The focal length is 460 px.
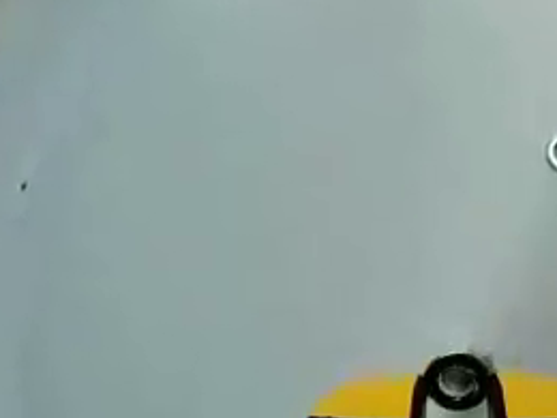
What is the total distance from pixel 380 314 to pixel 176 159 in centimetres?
16.8

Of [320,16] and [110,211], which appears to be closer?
[320,16]

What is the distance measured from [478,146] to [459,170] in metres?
0.015

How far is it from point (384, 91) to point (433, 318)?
0.122 m

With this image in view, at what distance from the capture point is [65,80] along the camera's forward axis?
431 millimetres

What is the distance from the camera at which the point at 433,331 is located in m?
0.183

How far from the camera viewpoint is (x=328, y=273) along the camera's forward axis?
0.216 metres

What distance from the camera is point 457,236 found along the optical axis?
190 millimetres

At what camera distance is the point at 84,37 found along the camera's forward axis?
1.458ft

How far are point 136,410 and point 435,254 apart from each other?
0.669 ft

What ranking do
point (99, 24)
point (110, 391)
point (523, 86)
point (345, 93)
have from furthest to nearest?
point (99, 24), point (110, 391), point (345, 93), point (523, 86)

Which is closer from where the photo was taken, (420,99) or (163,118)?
(420,99)

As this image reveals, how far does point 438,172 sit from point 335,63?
0.096 m

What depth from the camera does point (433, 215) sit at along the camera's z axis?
7.83 inches

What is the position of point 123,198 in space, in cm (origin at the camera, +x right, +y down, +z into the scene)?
(-11.3, -0.5, 31.1)

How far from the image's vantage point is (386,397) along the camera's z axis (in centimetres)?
9.5

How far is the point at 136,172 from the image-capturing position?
0.313 m

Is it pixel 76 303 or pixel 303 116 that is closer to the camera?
pixel 303 116

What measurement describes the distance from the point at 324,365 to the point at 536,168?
0.443ft

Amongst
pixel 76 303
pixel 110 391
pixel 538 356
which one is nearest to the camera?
pixel 538 356

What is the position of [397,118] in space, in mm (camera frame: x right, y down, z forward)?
(60, -46, 224)

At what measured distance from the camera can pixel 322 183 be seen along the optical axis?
0.233 meters

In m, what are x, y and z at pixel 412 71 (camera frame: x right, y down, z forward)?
(0.070, -0.074, 0.229)
